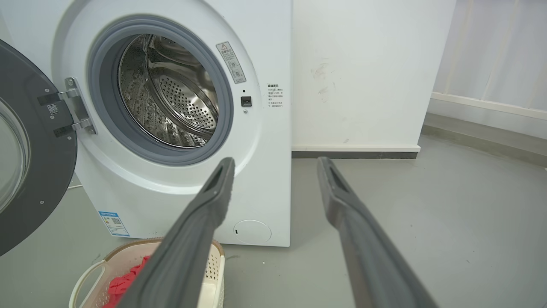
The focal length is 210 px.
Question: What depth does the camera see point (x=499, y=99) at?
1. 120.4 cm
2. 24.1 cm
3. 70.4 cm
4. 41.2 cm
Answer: 1

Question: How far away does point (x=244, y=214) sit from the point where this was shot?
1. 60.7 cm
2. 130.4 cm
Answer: 1

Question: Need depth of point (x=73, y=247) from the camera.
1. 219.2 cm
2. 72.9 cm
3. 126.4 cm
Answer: 2

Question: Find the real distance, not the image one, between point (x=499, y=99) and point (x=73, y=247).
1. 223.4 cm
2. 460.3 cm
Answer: 1

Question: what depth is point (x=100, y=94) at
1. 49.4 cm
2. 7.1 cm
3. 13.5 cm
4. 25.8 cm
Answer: 1

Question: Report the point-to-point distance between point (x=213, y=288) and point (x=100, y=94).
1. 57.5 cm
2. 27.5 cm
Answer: 1

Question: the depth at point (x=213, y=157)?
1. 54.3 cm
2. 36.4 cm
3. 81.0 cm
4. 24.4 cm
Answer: 1

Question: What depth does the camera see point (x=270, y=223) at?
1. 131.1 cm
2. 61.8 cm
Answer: 2

